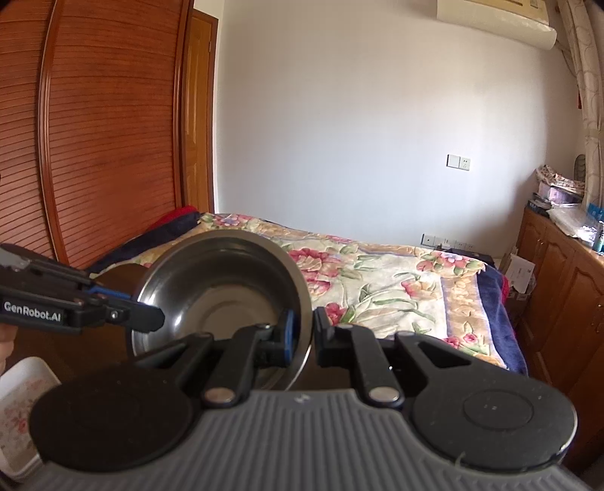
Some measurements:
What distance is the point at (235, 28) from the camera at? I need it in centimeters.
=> It's 171.6 centimeters away.
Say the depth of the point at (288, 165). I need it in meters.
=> Depth: 2.028 meters.
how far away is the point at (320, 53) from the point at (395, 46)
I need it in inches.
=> About 21.0 inches, straight-line.
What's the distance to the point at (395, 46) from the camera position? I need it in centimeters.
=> It's about 143.9 centimeters away.
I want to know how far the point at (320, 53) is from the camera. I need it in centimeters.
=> That's 162.5 centimeters.
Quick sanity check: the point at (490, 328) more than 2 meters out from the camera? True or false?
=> False.
